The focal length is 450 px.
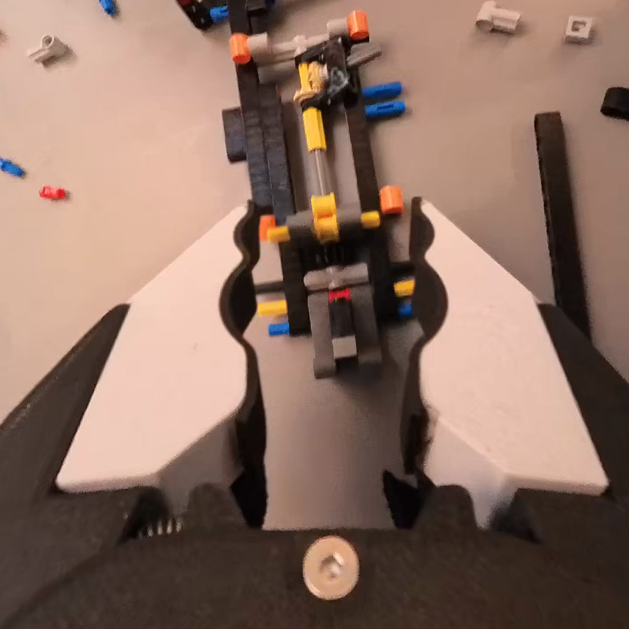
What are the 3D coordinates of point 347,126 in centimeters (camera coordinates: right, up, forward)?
(1.3, 7.5, 17.0)

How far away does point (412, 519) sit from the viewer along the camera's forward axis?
17.0 cm

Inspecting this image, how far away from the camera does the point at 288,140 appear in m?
0.184

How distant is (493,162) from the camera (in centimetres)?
16.5

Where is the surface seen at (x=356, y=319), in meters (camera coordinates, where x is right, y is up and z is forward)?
(0.016, 0.000, 0.167)

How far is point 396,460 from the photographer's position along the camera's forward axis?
17.2cm

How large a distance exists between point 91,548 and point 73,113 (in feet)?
0.704

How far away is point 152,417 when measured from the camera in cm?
7.4

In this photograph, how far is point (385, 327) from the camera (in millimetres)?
174

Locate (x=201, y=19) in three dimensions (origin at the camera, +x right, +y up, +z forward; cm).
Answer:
(-5.1, 13.4, 18.9)

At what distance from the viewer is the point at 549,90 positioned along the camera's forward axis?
6.32 inches

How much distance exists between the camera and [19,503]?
65 millimetres

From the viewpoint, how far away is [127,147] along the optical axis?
7.98 inches

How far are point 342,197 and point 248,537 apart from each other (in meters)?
0.145

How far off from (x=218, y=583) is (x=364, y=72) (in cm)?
18.4
